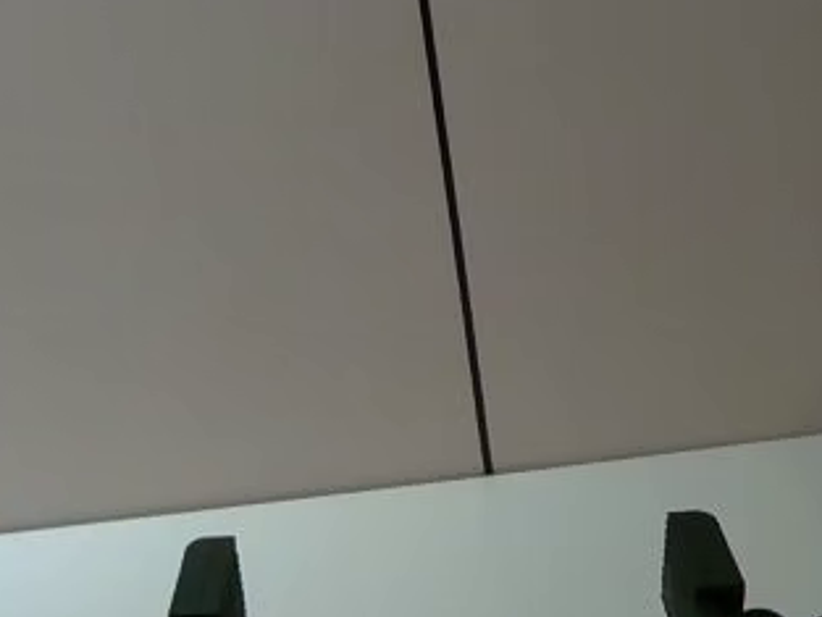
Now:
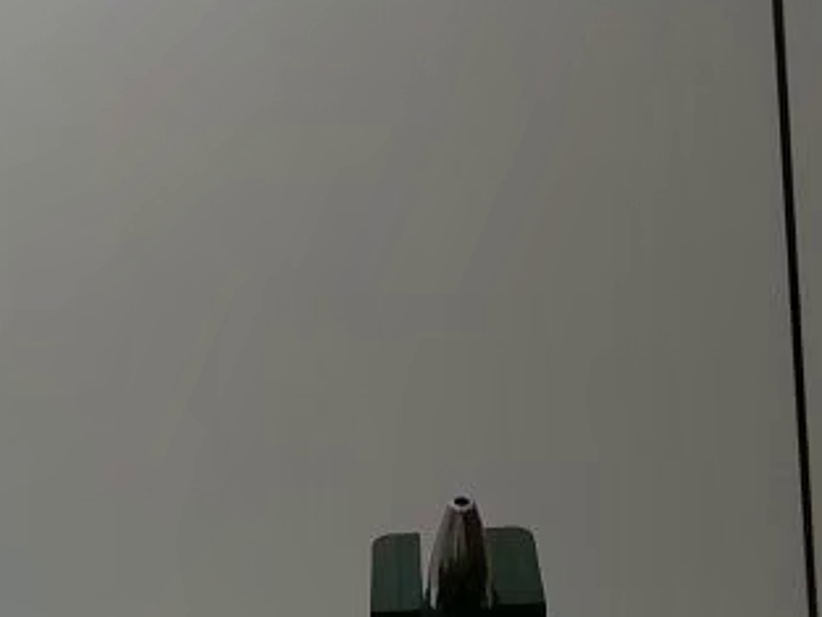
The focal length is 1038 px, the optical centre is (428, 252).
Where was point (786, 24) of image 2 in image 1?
out of view
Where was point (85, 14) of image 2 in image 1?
out of view
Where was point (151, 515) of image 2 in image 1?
out of view
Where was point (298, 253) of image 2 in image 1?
out of view
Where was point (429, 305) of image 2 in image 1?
out of view
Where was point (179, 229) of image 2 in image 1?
out of view
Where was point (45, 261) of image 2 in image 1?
out of view
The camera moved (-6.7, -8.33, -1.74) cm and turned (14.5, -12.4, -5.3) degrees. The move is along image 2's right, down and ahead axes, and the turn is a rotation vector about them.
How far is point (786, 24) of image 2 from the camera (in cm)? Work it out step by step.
In image 1: out of view, so can't triangulate
Depth ≈ 42.5 cm
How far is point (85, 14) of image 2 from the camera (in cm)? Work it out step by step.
In image 1: out of view, so can't triangulate
Depth ≈ 49.6 cm
